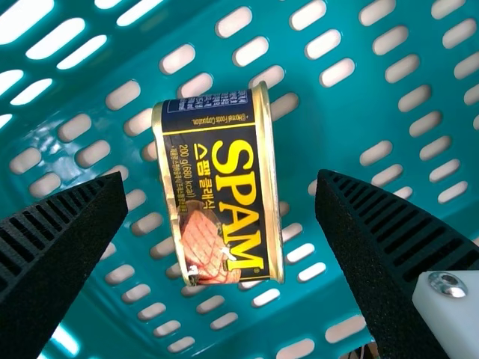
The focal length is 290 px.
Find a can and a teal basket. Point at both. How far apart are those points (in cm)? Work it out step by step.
Can: at (213, 138), depth ≈ 12.3 cm
Teal basket: at (373, 81), depth ≈ 17.3 cm
Offset across the image ≈ 9.9 cm
Depth offset = 17.3 - 12.3 = 5.0 cm
Total distance = √(offset across the image² + depth offset²) = √(9.9² + 5.0²) = 11.1 cm
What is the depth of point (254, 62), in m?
0.167
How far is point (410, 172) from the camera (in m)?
0.189
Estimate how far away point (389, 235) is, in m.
0.086
